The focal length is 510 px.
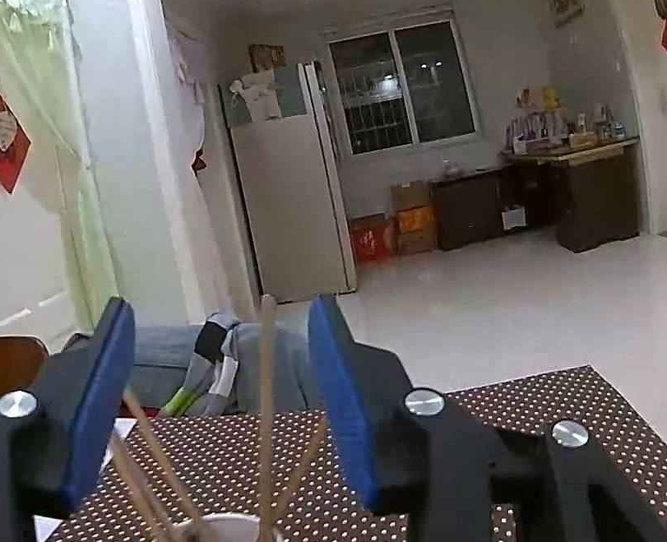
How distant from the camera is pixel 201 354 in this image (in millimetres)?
723

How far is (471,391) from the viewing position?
1.961 feet

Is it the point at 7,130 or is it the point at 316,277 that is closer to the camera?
the point at 7,130

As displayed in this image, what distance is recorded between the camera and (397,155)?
14.865 feet

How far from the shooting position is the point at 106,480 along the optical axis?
1.598ft

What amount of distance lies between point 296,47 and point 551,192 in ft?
8.468

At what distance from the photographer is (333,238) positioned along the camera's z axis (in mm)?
3619

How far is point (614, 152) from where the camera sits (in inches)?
124.04

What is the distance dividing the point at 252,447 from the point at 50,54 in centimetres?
196.4

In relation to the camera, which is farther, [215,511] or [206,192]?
[206,192]

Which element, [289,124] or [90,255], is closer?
[90,255]

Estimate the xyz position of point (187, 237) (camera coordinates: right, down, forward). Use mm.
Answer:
(-646, -146, 2204)

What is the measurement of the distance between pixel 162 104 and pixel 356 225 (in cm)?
263.1

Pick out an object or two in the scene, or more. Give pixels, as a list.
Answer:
- dotted mat [658, 491]

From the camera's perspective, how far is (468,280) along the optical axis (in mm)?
3374

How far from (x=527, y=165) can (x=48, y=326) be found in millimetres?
3768

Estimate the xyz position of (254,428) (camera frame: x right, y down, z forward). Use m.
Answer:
(-0.087, 0.193, 0.593)

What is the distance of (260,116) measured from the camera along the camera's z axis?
344.2 centimetres
